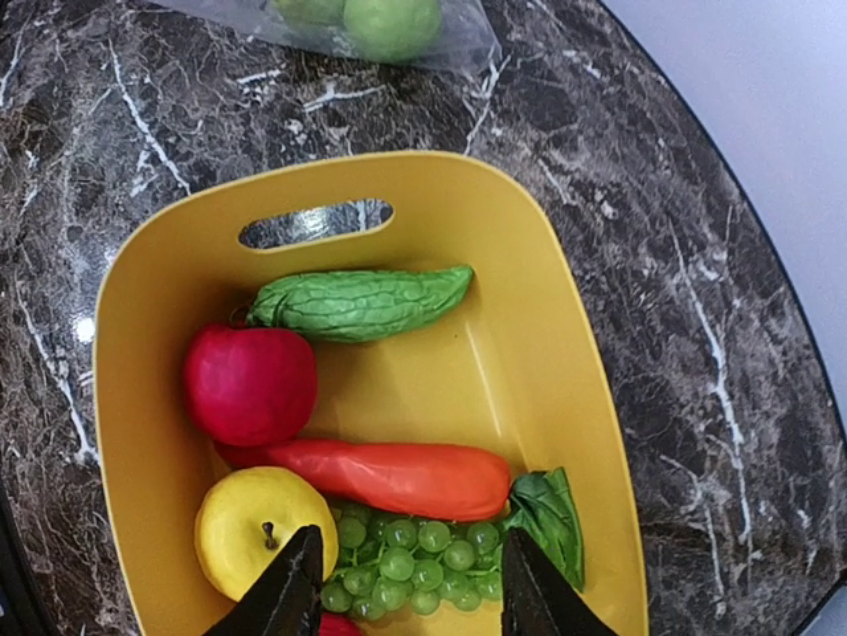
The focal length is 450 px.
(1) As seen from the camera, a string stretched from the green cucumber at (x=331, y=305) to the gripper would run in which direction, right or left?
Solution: right
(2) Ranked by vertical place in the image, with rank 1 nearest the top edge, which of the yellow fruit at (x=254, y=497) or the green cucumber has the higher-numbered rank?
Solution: the yellow fruit
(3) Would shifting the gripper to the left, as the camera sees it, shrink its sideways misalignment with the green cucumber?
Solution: yes
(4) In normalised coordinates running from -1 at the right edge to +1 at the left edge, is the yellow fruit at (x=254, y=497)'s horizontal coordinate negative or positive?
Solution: positive
